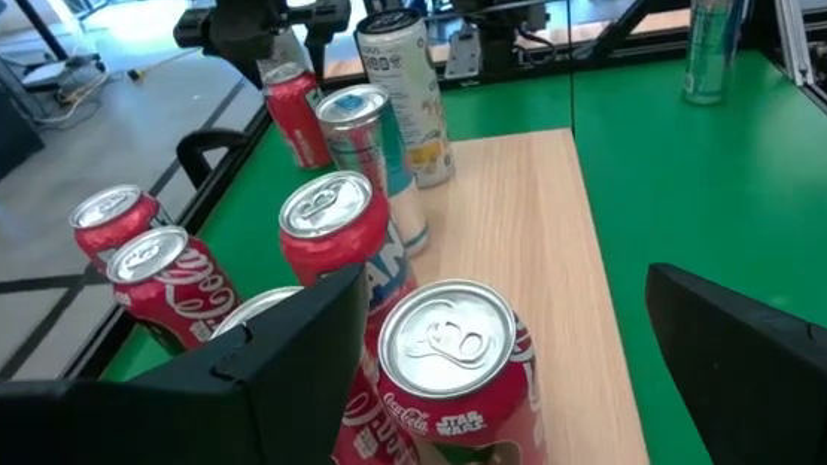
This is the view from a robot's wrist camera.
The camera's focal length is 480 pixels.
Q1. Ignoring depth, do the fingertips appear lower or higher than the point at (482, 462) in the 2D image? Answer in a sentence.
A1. In the 2D image, the fingertips appear higher than the point at (482, 462).

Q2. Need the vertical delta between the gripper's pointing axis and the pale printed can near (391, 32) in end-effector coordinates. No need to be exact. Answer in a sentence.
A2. Jog 51 mm up.

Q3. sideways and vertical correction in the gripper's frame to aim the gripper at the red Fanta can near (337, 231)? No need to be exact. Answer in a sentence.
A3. To center the red Fanta can near (337, 231) on the tool axis, the gripper moves 77 mm to the left and 46 mm down.

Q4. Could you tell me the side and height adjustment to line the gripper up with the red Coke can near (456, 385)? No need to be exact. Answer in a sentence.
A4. Shift it 13 mm to the left and 65 mm down.

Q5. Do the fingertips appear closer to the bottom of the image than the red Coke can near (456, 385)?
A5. No.

